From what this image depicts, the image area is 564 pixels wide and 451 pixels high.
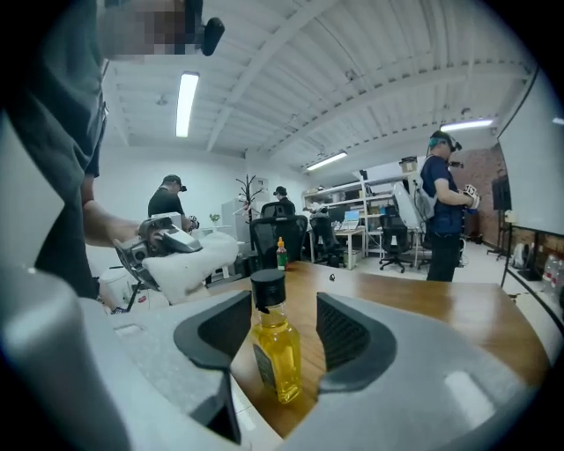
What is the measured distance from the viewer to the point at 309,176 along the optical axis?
15.650ft

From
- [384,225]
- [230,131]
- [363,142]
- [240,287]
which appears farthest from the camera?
[363,142]

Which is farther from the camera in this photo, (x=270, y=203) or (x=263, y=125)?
(x=263, y=125)

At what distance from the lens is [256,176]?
3.296 m

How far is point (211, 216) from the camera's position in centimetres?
189.5

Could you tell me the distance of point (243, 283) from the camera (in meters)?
0.573

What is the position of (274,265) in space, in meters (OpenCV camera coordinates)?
(-0.079, 0.369, 1.222)

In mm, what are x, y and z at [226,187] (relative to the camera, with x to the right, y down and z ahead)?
(-1305, -914, 2912)

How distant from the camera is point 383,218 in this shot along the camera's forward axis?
2022mm

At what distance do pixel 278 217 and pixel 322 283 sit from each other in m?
0.685

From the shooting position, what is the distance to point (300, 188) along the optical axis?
4409mm

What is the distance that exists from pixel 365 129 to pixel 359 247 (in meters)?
2.842

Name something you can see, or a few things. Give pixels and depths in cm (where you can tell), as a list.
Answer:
- bottle (278, 348)
- cloth (189, 265): 16.2 cm

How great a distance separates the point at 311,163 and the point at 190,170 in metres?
3.579

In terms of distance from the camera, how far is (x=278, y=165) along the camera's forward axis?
3808 millimetres

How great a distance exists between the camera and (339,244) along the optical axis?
2.459 m

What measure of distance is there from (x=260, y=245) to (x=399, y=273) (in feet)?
7.583

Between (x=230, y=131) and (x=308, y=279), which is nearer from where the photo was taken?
(x=308, y=279)
